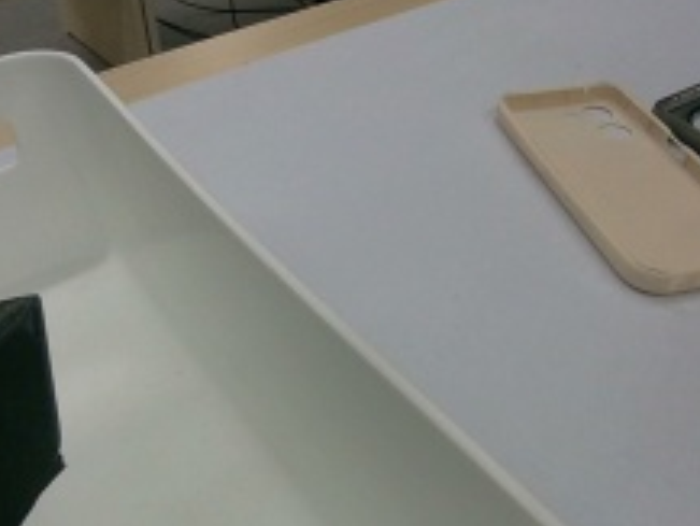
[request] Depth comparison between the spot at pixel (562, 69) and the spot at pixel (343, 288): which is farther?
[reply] the spot at pixel (562, 69)
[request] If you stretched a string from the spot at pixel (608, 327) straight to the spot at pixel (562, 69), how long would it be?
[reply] 241 mm
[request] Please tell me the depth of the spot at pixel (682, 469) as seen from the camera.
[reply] 237 mm
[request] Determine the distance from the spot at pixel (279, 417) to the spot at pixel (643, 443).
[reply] 129 mm
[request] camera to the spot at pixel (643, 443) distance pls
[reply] 245 mm
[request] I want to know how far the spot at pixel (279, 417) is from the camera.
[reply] 213 mm
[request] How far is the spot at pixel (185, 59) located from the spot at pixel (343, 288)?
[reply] 300 mm
